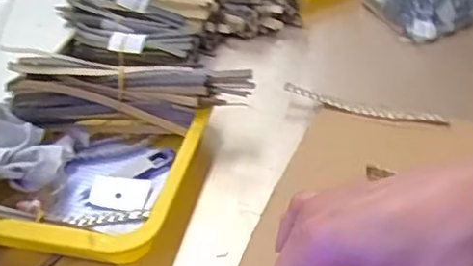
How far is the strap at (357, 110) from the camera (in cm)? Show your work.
Opposite edges: (284, 90), (449, 125)
True span: about 17.9 cm
Span in the image = sqrt((449 - 284)^2 + (125 - 90)^2) = 169 px
Focal length: about 610 px
Depth = focal length * true span / span in the image = 610 * 17.9 / 169 = 64.6 cm
